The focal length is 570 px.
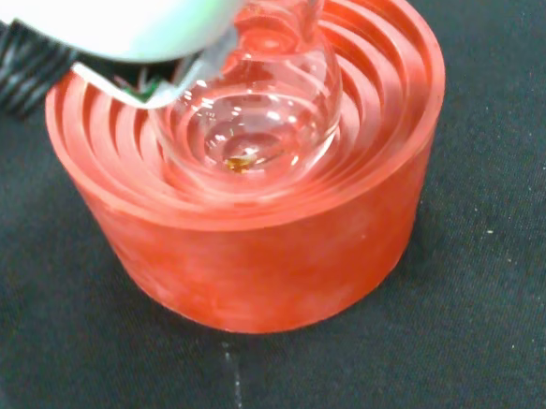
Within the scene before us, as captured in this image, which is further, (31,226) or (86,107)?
(31,226)

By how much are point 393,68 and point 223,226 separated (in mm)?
65

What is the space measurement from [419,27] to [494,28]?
0.288 ft

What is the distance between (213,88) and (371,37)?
0.046m

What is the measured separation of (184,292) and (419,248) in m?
0.067

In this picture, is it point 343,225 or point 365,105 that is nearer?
point 343,225

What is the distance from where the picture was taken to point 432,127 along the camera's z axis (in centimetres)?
12.4

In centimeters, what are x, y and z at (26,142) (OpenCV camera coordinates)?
(-8.4, -2.1, 19.6)

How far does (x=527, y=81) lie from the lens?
19.6 centimetres

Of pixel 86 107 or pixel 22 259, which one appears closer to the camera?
pixel 86 107

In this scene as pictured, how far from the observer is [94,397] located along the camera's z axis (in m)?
0.143

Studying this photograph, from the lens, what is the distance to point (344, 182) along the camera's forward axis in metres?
0.122

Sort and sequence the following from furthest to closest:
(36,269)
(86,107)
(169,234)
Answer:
(36,269) > (86,107) > (169,234)

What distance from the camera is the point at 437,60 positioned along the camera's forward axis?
0.136 meters

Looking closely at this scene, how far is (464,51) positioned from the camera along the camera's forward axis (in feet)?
0.681

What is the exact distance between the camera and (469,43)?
8.26 inches

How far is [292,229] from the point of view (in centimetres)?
11.5

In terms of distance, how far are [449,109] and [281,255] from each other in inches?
3.94

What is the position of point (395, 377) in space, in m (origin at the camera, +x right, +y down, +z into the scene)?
(0.030, 0.042, 0.141)

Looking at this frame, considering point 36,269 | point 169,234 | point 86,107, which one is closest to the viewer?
point 169,234

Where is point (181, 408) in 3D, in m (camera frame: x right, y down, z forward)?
(-0.022, 0.050, 0.140)

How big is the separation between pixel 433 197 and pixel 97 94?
0.326 feet

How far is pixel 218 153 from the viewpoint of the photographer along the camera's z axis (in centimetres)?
14.1
